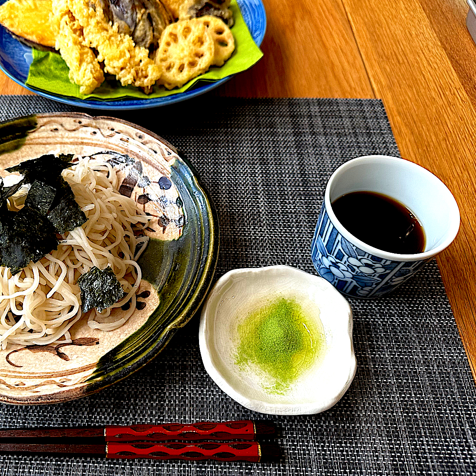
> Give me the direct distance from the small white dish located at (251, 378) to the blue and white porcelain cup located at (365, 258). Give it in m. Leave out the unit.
0.096
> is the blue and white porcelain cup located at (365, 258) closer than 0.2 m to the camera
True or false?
false
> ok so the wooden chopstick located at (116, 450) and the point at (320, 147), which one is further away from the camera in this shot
point at (320, 147)
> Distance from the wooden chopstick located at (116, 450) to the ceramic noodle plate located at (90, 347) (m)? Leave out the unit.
0.059
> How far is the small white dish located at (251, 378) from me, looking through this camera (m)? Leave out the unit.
0.338
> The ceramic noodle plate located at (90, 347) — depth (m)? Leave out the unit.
0.344
